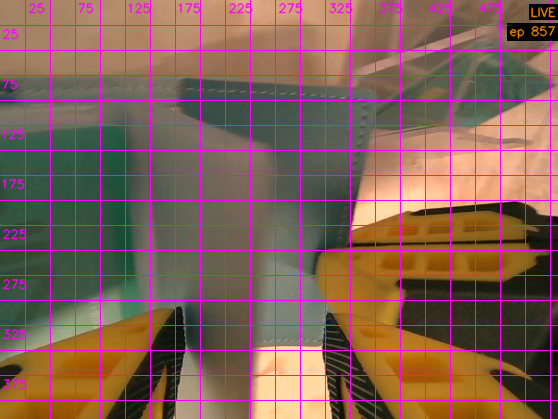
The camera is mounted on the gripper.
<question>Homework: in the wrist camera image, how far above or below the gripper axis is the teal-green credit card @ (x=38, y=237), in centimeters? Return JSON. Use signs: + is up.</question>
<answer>{"up_cm": 2.0}</answer>
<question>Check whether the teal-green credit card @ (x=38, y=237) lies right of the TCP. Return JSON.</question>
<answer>{"estimate": false}</answer>
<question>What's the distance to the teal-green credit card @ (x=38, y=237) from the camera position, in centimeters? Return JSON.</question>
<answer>{"estimate_cm": 9.6}</answer>
